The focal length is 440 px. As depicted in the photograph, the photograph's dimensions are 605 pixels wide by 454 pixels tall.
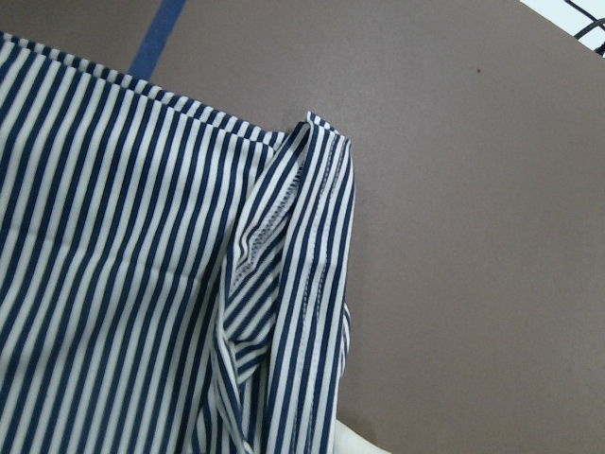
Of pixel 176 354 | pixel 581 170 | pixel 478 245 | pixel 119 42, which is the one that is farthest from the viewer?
pixel 581 170

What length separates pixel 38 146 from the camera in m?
0.17

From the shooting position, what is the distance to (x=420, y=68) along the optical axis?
275mm

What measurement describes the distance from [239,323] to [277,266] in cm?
3.1

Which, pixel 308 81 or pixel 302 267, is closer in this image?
pixel 302 267

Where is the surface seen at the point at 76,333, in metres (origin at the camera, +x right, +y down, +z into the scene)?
(-0.089, 0.042, 0.171)

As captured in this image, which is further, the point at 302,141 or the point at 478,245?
the point at 478,245

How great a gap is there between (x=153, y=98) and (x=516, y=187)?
22.6 centimetres

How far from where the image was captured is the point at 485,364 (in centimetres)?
24.8

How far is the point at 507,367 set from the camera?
0.831 feet

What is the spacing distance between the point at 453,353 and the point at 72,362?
7.39 inches

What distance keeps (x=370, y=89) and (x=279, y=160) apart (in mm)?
87

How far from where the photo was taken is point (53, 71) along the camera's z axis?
18.5cm

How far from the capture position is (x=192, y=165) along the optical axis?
19.8 cm

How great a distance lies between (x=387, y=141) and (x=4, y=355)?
0.21 metres

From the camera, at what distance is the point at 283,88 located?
236 millimetres

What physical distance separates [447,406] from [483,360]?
1.38 inches

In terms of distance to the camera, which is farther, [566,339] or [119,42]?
[566,339]

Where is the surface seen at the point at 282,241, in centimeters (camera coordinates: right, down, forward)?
(-1.0, 0.8, 20.7)

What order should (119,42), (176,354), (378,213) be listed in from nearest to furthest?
(176,354) → (119,42) → (378,213)

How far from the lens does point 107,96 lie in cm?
19.1

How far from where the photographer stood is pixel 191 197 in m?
0.20

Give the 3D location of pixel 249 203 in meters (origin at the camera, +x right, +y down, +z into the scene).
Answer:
(-0.024, -0.010, 0.196)
